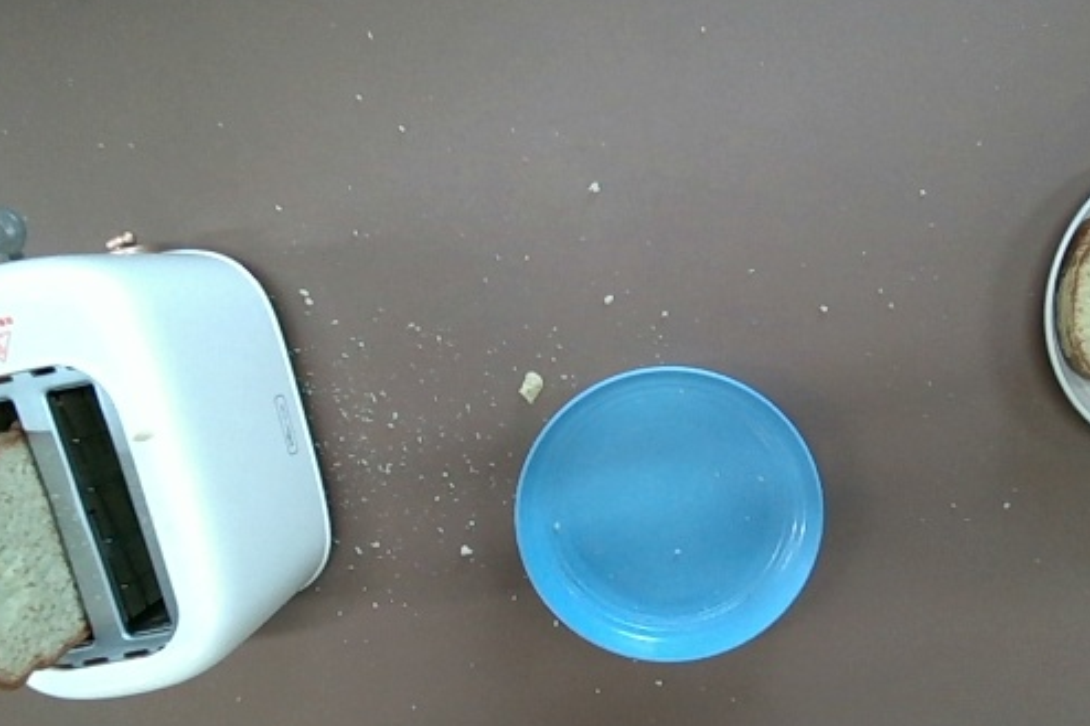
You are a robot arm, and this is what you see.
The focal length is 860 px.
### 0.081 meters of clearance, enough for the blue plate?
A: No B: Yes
A

